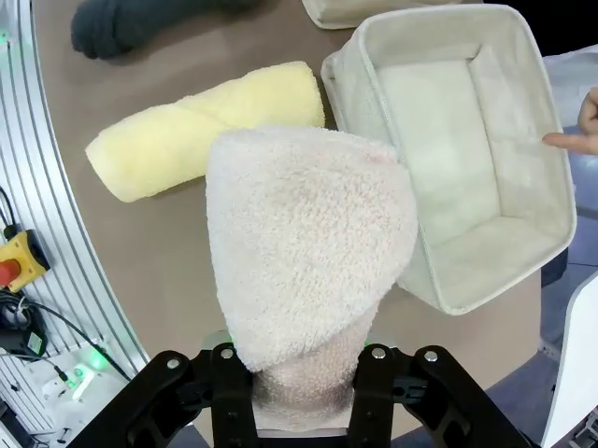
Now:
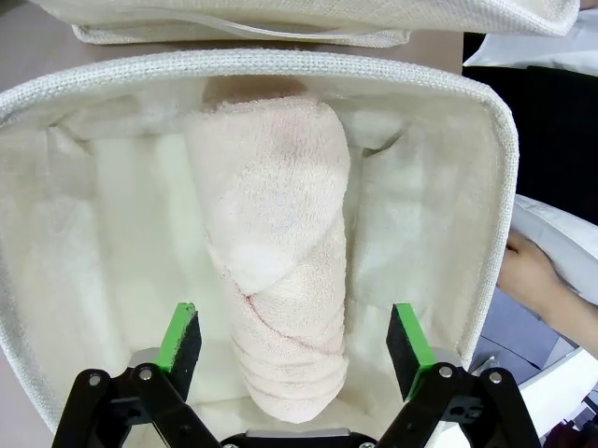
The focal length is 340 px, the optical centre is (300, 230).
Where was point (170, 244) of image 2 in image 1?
[396, 126]
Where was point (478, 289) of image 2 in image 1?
[546, 92]
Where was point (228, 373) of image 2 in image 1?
[441, 217]
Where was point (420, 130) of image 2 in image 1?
[488, 41]
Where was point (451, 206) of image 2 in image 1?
[517, 66]
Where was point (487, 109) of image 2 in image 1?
[510, 13]
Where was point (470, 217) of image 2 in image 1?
[526, 64]
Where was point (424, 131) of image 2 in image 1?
[490, 41]
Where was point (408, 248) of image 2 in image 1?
[508, 100]
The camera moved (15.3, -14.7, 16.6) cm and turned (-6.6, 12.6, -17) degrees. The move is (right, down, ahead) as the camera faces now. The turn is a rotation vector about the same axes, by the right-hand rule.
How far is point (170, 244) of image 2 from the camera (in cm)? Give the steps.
Match in image 1: (396, 126)
Lens distortion: too large to triangulate
Depth by eye ≈ 21.2 cm
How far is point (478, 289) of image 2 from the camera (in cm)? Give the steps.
Match in image 1: (546, 92)
Lens distortion: too large to triangulate
Depth by eye ≈ 16.9 cm
